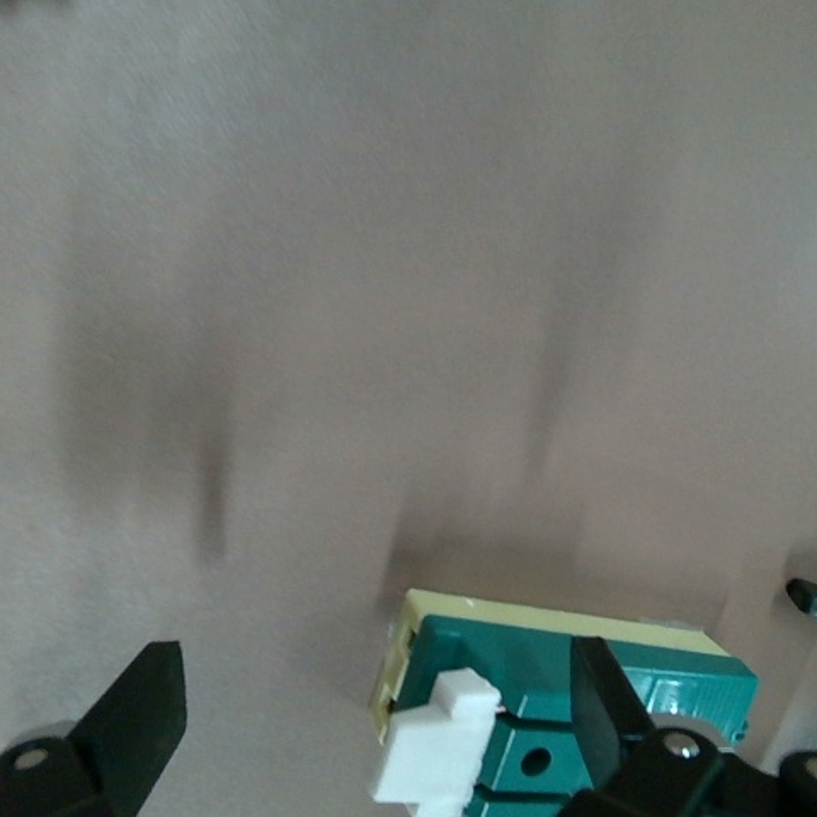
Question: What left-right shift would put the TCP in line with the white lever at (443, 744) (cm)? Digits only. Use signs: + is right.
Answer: 1.6

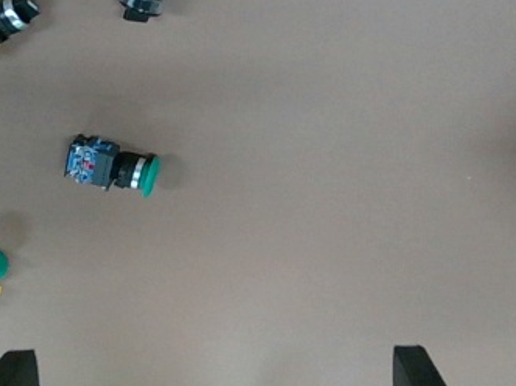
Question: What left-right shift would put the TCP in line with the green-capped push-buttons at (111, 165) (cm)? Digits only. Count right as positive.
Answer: -11.3

